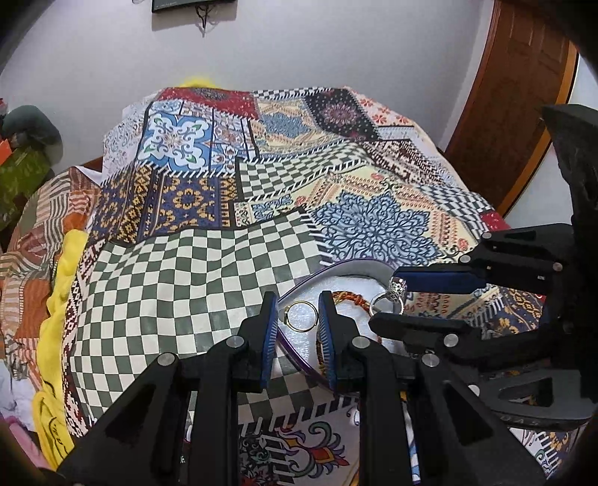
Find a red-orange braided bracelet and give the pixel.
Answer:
(353, 299)

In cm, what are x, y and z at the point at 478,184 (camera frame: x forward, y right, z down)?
(145.4, 149.2, -47.1)

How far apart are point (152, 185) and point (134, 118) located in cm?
19.3

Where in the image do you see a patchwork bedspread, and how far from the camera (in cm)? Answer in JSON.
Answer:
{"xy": [209, 269], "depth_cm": 19.6}

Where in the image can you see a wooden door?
(512, 105)

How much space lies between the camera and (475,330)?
0.259ft

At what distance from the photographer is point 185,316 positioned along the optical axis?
15.7 centimetres

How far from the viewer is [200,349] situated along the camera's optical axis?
0.146 m

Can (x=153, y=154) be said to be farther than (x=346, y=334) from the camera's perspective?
Yes

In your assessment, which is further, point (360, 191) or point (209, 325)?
point (360, 191)

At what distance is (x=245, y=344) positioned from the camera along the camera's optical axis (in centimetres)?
7.7

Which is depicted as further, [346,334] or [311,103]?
[311,103]

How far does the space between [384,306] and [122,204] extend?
0.323 metres

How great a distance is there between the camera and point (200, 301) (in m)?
0.167

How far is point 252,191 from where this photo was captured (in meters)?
0.309

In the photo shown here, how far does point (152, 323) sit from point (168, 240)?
0.096 meters

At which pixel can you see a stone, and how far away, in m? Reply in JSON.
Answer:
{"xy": [398, 286], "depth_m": 0.130}

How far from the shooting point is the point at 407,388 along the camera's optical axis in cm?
6.1

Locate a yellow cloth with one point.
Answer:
[60,314]

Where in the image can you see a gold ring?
(301, 316)

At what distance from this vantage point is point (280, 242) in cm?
21.1

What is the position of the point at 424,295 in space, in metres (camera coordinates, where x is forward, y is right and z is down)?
(0.178, 0.110, 0.048)

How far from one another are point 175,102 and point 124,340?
41.5 cm
